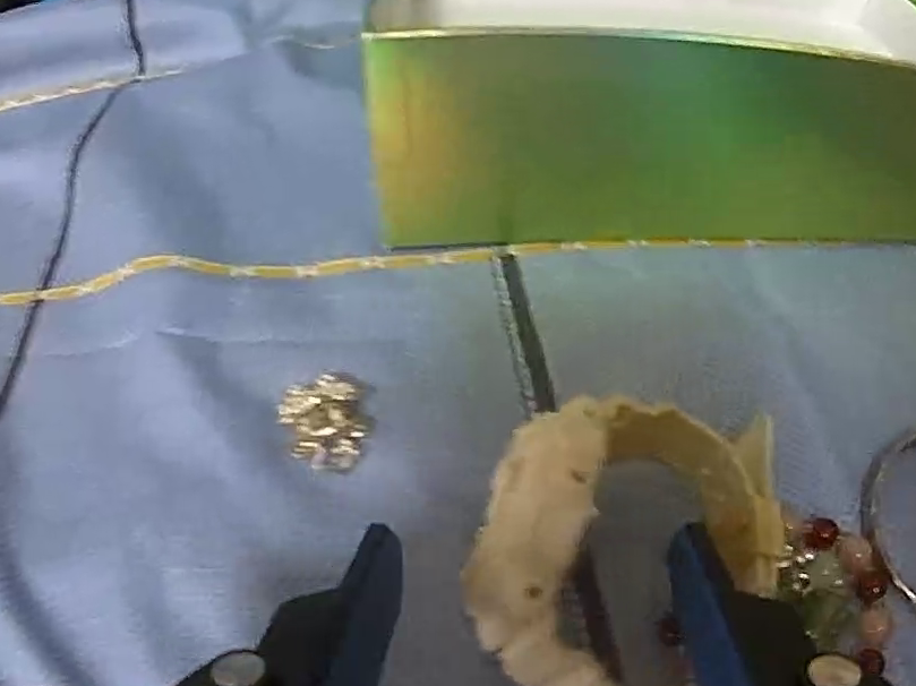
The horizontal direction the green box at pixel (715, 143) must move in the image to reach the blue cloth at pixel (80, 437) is left.
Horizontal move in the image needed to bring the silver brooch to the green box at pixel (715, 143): right.
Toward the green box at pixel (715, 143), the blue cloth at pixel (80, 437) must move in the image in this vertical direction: up.
